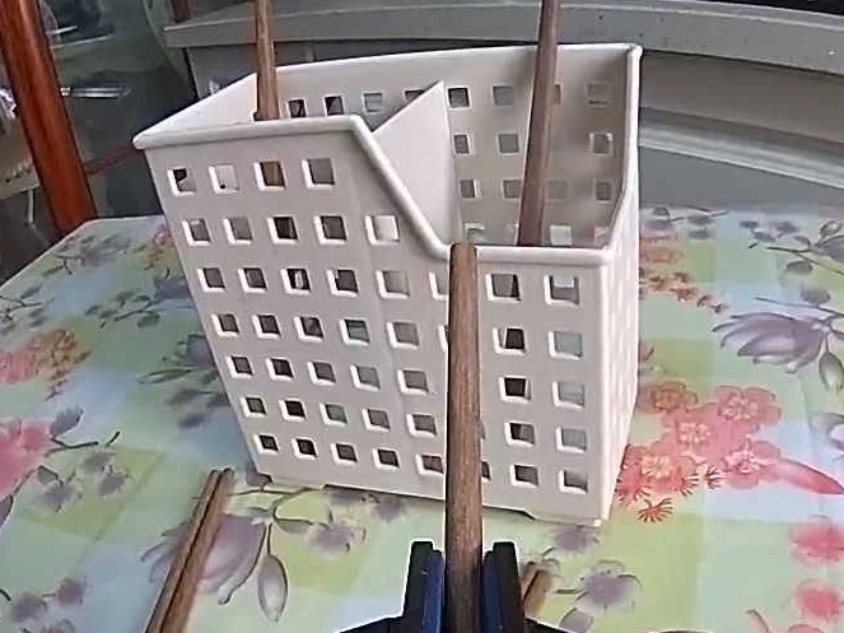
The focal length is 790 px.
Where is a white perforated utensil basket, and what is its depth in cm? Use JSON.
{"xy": [313, 228], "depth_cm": 23.0}
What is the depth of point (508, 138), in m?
0.276
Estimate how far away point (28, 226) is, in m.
2.985
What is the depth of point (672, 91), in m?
0.690
